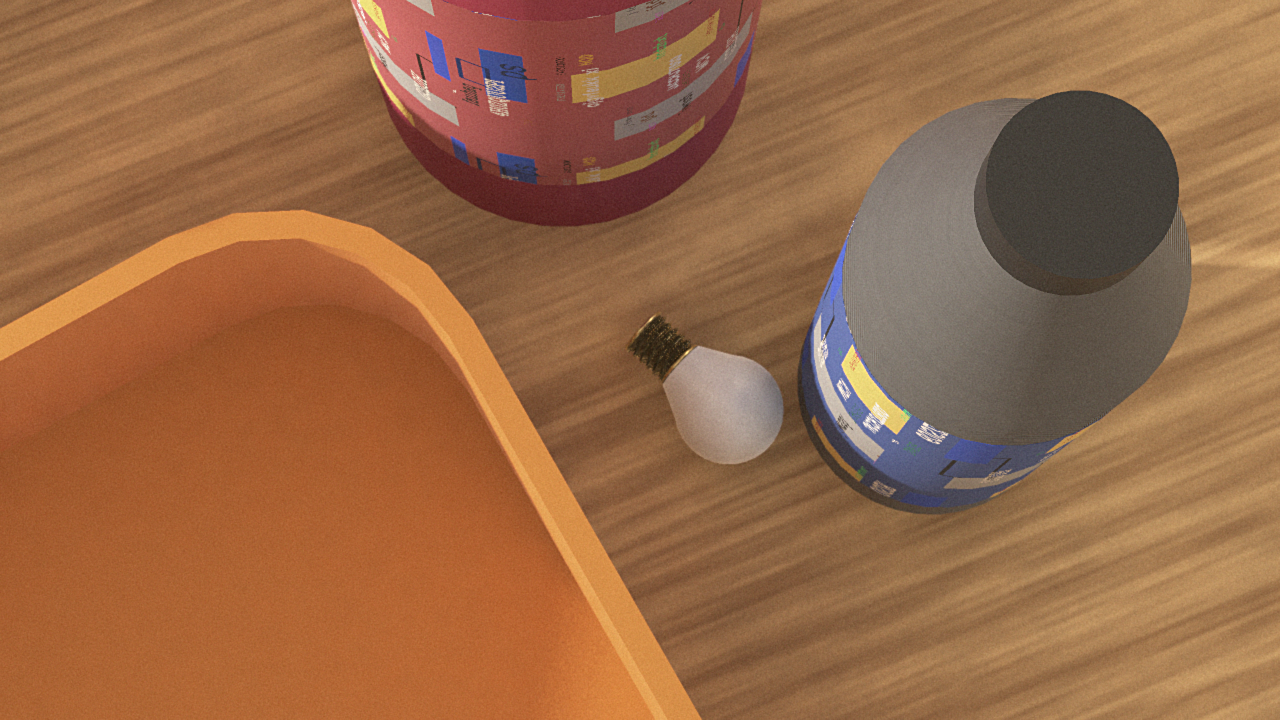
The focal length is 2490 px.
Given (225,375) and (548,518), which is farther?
(225,375)

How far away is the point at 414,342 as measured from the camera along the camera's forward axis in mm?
568

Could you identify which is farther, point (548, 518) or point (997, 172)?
point (548, 518)

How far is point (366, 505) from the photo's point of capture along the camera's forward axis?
1.841 ft

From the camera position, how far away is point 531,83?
1.510 ft

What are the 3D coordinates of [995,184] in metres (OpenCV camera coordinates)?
(0.055, -0.027, 0.384)

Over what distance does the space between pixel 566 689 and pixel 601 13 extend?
0.614 feet

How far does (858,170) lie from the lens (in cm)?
57.9

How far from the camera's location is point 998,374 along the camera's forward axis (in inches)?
16.66

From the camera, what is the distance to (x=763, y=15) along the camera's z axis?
585mm

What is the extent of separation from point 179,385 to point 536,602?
95 millimetres

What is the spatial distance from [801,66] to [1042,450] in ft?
0.484

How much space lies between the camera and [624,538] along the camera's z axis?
564 mm

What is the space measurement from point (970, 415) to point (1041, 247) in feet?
0.193

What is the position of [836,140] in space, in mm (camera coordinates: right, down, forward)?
(46, -51, 580)

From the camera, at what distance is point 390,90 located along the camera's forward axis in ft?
1.737
